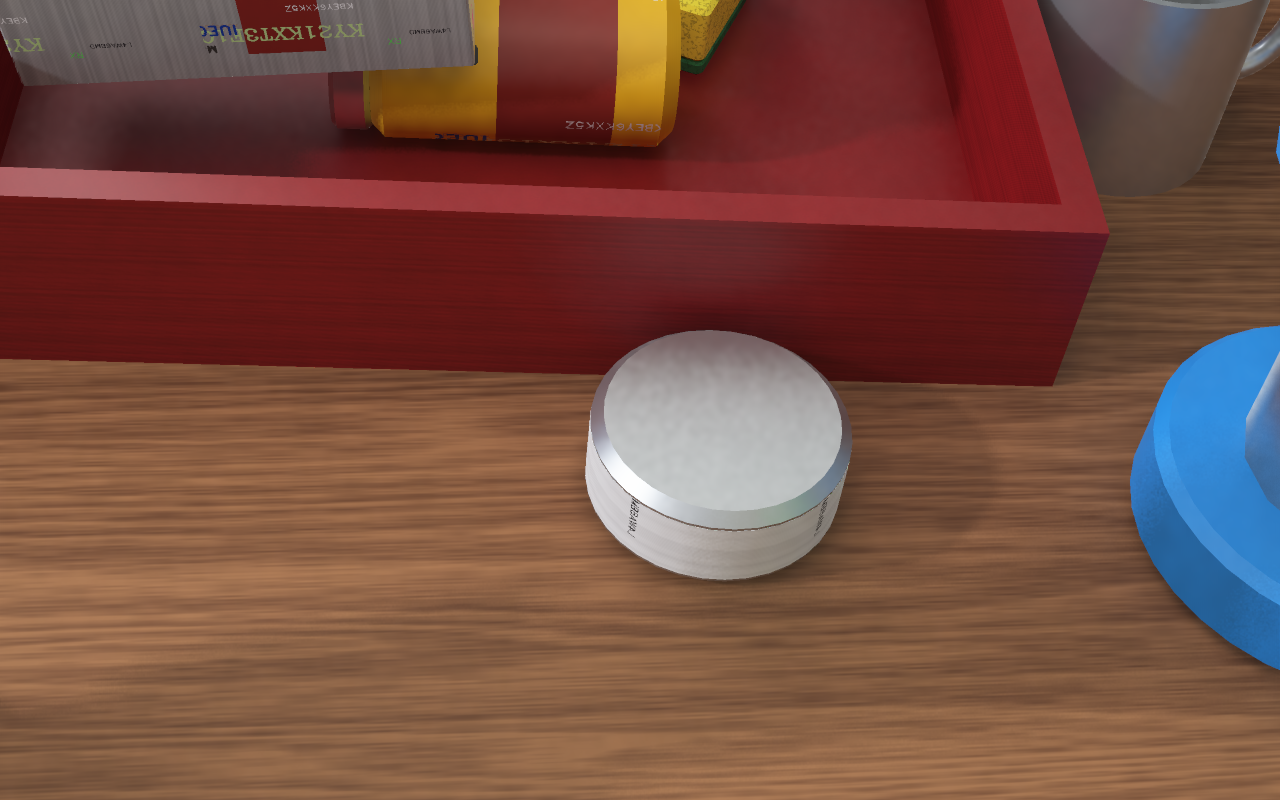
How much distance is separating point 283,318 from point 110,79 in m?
0.112

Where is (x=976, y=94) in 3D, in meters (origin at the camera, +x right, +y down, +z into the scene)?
(0.132, -0.120, 0.707)

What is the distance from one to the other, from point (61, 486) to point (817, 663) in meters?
0.249

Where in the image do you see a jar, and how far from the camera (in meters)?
[534, 78], 0.663 meters

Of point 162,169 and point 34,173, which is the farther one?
point 162,169

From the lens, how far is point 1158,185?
0.720m

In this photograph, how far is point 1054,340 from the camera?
0.629 meters

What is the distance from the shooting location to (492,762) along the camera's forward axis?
20.71 inches

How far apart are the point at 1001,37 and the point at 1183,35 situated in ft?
0.216

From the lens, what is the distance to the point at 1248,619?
56.1cm

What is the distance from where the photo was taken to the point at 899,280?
0.604 m

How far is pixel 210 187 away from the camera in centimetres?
57.0

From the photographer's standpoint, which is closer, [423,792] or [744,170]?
[423,792]

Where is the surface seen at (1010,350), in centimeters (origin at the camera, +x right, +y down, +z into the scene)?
(13.0, -1.7, 63.2)

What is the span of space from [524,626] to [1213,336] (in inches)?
11.41

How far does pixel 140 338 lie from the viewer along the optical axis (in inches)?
24.00

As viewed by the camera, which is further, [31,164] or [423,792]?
[31,164]

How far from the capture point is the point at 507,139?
68.9 centimetres
